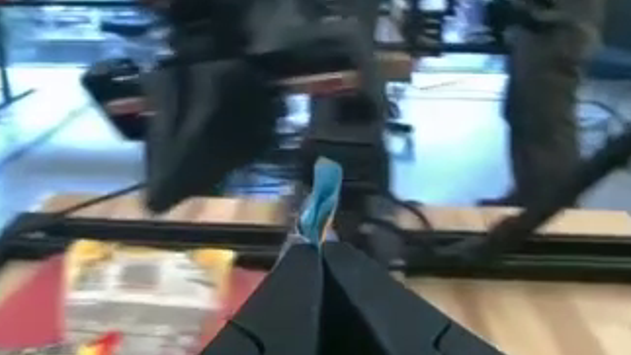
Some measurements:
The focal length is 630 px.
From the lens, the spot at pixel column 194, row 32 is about 335 mm away.
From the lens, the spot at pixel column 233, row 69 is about 307 mm away.
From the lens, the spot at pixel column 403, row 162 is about 3250 mm away.
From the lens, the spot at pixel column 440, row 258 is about 660 mm away.
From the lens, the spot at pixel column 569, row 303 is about 625 mm away.
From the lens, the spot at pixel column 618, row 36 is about 3845 mm away.
